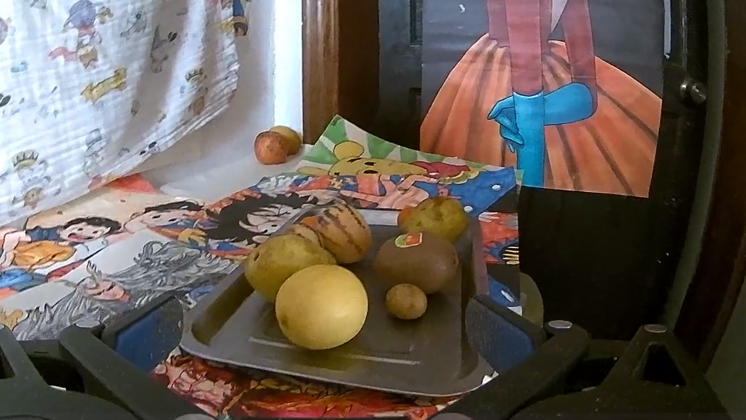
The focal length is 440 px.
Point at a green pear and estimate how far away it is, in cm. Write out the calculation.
Location: (287, 264)
Endpoints: (248, 283), (317, 242)
Size in pixels = √((317 - 248)² + (283 - 242)²) = 80 px
Physical size ≈ 5.8 cm
Distance = focal length × physical size / size in pixels = 440 × 5.8 / 80 = 31.9 cm
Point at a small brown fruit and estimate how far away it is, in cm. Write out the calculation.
Location: (406, 301)
Endpoints: (385, 301), (427, 301)
Size in pixels = 427 - 385 = 42 px
Physical size ≈ 3.0 cm
Distance = focal length × physical size / size in pixels = 440 × 3.0 / 42 = 31.4 cm
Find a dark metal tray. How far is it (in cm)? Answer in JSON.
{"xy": [378, 355], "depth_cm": 26.5}
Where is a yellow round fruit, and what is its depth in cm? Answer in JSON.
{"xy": [322, 305], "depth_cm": 25.6}
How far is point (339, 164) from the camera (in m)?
0.763
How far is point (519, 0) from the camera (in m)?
0.846
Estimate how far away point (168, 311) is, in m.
0.112
